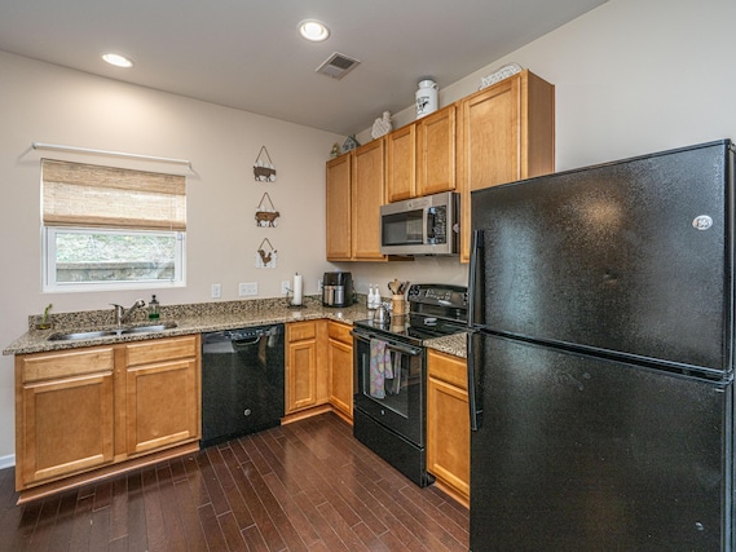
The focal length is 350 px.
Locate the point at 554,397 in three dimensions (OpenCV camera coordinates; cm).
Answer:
(67, 44, 130)

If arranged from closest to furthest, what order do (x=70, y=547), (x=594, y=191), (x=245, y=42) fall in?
(x=594, y=191) → (x=70, y=547) → (x=245, y=42)

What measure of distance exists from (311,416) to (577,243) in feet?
8.63

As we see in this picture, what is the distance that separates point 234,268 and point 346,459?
1.89m

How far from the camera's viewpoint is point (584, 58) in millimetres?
2011

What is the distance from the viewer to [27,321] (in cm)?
237

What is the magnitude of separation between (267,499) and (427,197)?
7.13ft

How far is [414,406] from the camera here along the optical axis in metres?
2.21

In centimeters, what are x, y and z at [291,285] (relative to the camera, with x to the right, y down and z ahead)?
(-78, 9, 355)

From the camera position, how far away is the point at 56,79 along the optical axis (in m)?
2.42

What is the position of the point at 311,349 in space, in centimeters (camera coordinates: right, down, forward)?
(-50, 65, 307)

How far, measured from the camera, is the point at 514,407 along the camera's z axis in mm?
1434

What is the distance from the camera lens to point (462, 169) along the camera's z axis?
7.67 ft

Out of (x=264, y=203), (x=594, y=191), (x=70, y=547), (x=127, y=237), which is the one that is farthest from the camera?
(x=264, y=203)

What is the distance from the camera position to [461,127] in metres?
2.34

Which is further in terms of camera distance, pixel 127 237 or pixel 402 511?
pixel 127 237

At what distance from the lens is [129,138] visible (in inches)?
106

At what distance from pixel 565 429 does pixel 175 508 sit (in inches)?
81.6

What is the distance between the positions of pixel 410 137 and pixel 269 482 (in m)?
2.60

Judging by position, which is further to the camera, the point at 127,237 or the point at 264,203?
the point at 264,203

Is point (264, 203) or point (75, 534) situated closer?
point (75, 534)

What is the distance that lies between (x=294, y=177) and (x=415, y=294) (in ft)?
5.68

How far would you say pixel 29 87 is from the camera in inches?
92.1
